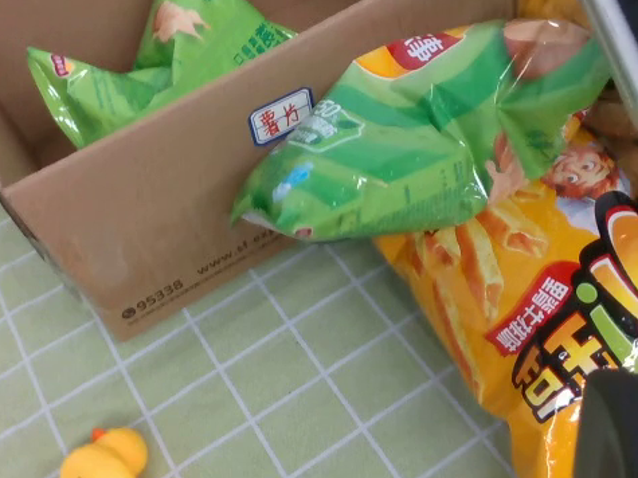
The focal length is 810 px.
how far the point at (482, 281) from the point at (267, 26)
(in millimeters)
265 millimeters
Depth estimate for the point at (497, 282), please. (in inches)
15.3 inches
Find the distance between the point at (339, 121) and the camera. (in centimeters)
36.3 centimeters
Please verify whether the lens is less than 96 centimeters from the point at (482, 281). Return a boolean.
true
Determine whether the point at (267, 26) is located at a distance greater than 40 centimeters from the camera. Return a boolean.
true
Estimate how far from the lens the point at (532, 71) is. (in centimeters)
36.6 centimeters
